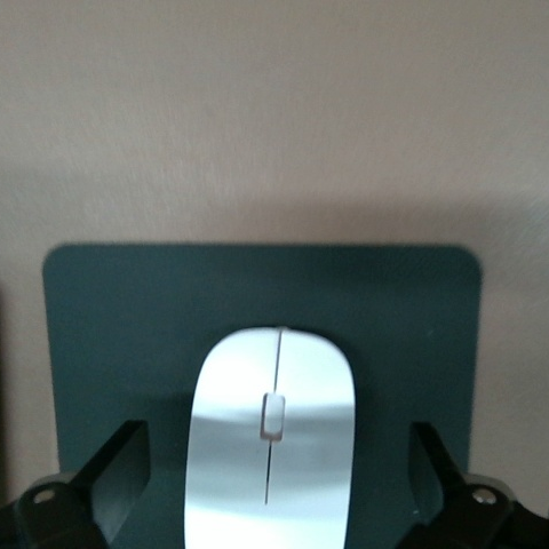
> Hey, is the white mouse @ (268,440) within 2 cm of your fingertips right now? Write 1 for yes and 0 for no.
1
